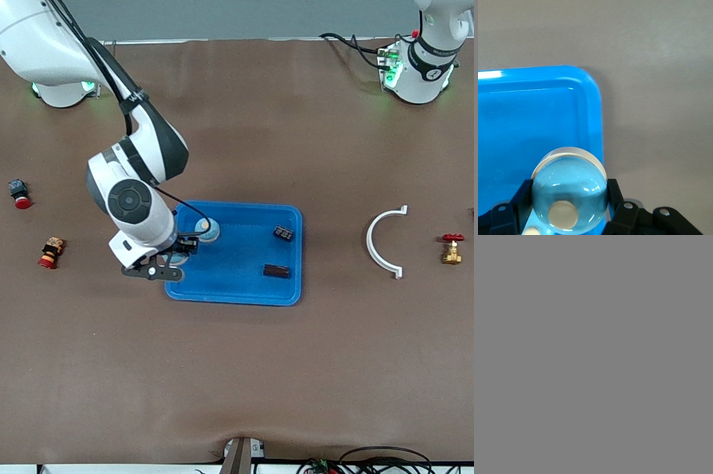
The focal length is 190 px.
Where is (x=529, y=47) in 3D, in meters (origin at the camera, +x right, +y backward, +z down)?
(-0.076, -0.214, -0.082)

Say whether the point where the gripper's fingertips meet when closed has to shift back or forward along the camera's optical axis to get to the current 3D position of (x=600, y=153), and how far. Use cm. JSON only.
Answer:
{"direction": "forward", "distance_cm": 5.0}

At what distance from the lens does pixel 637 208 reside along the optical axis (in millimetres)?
112

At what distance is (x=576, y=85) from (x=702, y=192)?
8.83 inches

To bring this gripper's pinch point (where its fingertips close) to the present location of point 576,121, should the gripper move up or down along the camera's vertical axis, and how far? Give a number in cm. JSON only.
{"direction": "up", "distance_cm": 5.5}

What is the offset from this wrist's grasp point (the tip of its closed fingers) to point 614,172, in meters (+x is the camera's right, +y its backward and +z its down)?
(0.048, -0.091, 0.013)

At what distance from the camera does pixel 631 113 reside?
0.237 m

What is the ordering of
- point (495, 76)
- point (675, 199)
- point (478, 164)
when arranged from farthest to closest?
point (675, 199) > point (478, 164) > point (495, 76)

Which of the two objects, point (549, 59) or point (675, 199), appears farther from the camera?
point (675, 199)

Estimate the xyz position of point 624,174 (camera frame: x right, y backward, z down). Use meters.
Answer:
(0.039, -0.255, 0.075)

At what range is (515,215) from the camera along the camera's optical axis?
0.111 metres

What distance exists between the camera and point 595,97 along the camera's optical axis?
0.655ft

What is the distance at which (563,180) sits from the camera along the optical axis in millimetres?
127

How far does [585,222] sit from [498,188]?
0.576ft

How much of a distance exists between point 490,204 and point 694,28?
0.341 m

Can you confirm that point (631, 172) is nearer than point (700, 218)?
Yes

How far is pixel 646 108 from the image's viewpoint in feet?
0.778

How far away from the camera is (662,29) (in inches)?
8.59

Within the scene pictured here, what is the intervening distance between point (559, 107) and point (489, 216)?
0.142 meters

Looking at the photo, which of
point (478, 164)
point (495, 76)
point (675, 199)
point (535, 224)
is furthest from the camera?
point (675, 199)

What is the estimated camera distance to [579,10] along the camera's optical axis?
209mm

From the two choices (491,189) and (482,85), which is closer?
(482,85)

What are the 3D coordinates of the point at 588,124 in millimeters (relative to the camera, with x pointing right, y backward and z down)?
(-7, -205, 7)

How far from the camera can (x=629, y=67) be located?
22.5 centimetres

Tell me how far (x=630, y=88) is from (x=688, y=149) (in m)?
0.111

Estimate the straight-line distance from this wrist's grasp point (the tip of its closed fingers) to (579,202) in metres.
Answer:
0.040

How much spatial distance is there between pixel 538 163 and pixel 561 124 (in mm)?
62
